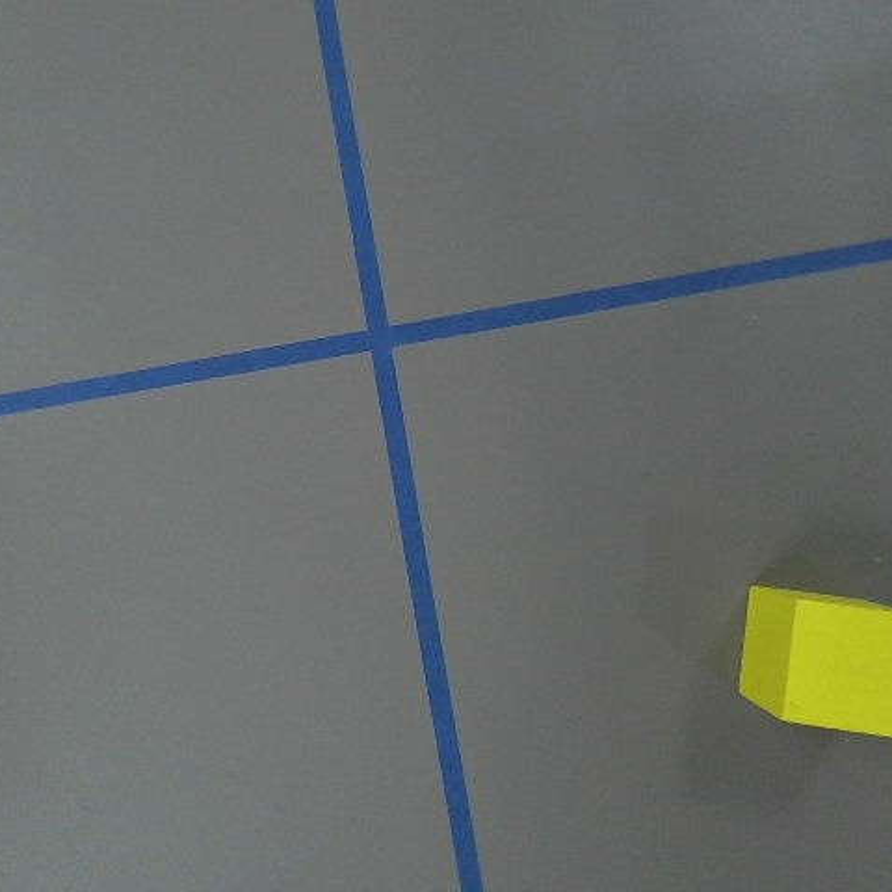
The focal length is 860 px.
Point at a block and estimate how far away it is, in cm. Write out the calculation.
Pixel: (829, 660)
Endpoints: (821, 725), (839, 596)
Apparent size = sqrt((839 - 821)^2 + (725 - 596)^2) = 130 px
Real size ≈ 5.2 cm
Distance = focal length * real size / apparent size = 860 * 5.2 / 130 = 34.4 cm
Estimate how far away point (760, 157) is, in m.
0.40
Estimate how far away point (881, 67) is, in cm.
40.3
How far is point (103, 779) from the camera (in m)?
0.41
